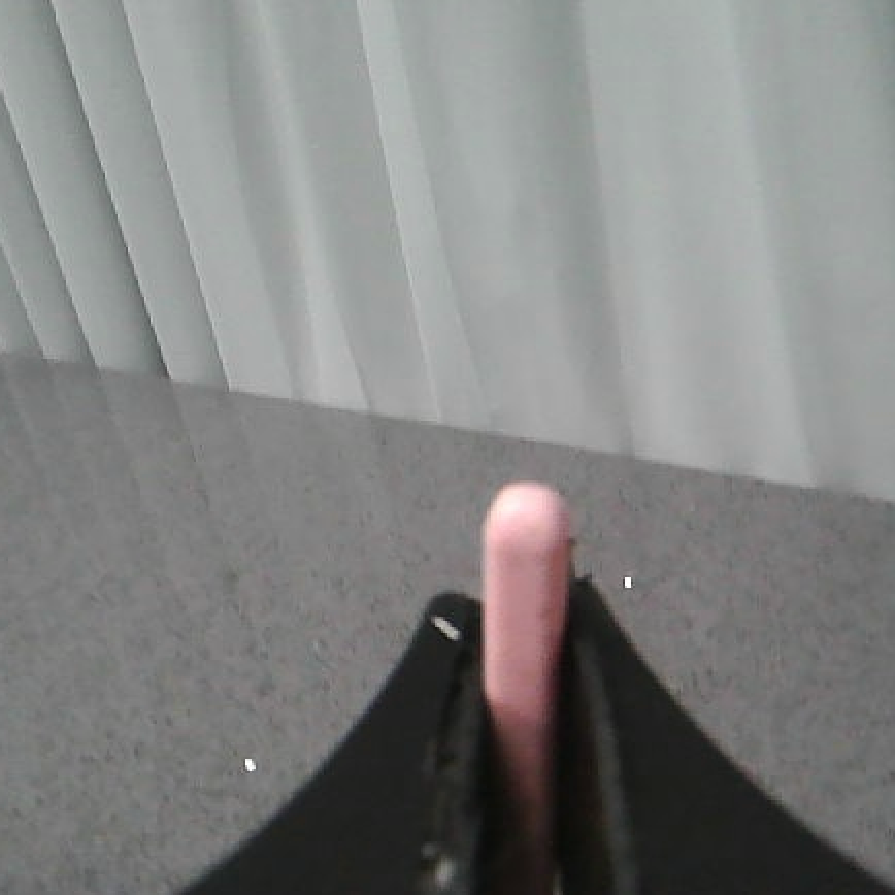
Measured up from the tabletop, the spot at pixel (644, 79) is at 261 millimetres.
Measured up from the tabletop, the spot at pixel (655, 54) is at 276 millimetres.
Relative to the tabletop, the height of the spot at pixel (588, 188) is 197 millimetres.
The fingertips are 264 millimetres off the tabletop.
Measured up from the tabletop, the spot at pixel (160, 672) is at 0 millimetres.
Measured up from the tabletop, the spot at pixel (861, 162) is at 208 millimetres.
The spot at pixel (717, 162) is 210 millimetres above the tabletop.
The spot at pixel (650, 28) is 290 millimetres above the tabletop.
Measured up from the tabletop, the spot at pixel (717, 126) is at 231 millimetres.
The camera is 337 millimetres above the tabletop.
